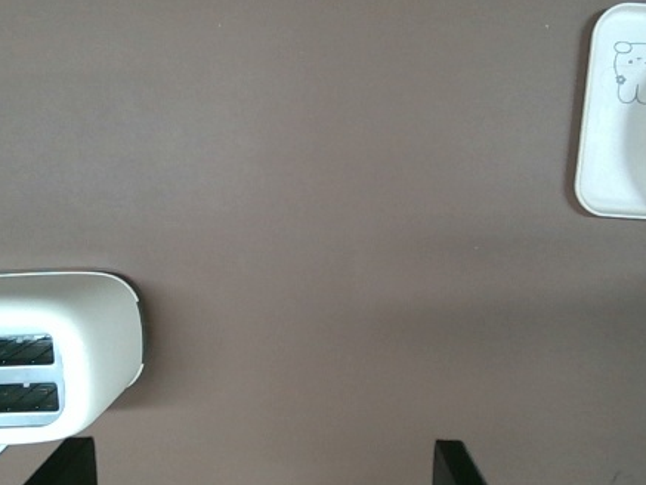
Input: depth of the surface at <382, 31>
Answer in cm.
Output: 61.0 cm
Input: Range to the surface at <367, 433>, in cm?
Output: 64.9 cm
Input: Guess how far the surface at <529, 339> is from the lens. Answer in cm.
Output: 64.5 cm
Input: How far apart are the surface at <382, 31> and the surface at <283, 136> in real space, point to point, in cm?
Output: 15.1 cm
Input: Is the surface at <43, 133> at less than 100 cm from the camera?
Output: yes
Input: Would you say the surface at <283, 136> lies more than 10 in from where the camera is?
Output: yes
